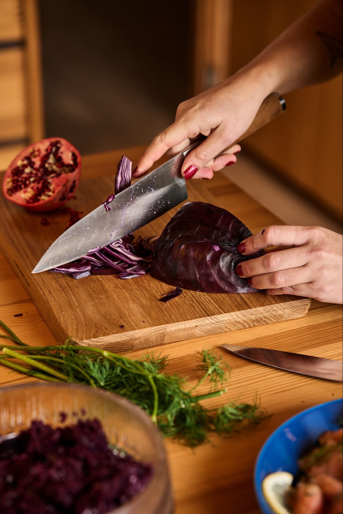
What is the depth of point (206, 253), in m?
1.176
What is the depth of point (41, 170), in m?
1.328
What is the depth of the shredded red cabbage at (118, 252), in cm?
120.5
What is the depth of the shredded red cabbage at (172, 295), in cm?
116.3
